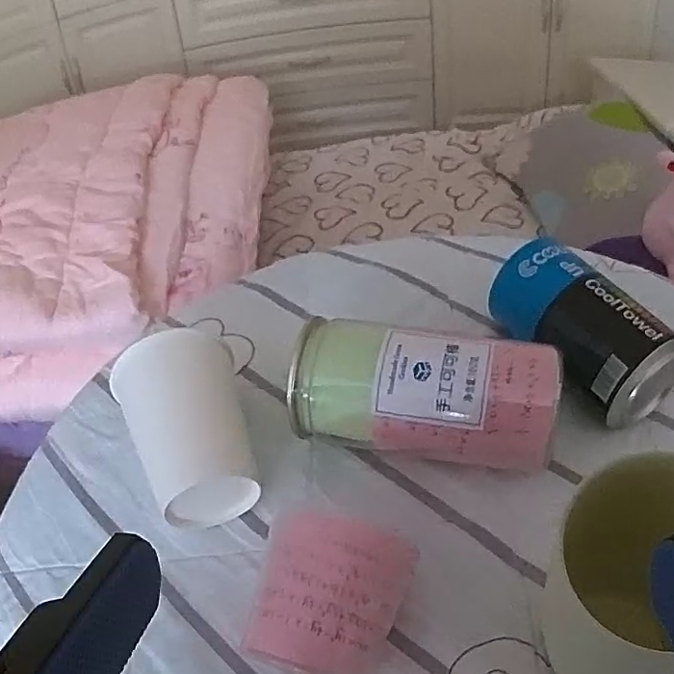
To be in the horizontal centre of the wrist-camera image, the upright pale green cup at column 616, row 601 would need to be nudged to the left.
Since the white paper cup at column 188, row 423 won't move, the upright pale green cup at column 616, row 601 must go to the left in the image to meet it.
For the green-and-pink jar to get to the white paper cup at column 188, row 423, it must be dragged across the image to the left.
